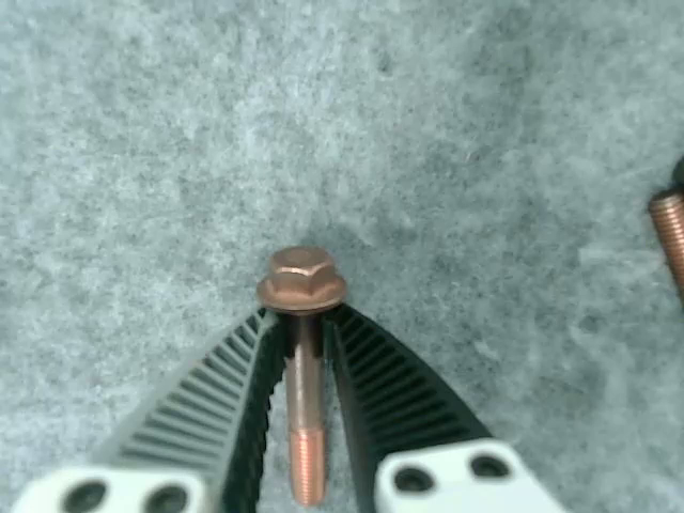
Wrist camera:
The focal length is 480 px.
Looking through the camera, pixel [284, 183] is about 12.3 cm away.
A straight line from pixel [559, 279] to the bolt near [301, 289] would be 7.1 cm long.
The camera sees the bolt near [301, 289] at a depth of 11.1 cm.
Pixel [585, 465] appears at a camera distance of 14.1 cm.
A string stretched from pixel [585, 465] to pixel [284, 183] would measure 11.8 cm.
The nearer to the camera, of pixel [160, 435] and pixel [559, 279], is pixel [160, 435].
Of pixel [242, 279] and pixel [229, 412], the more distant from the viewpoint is pixel [242, 279].
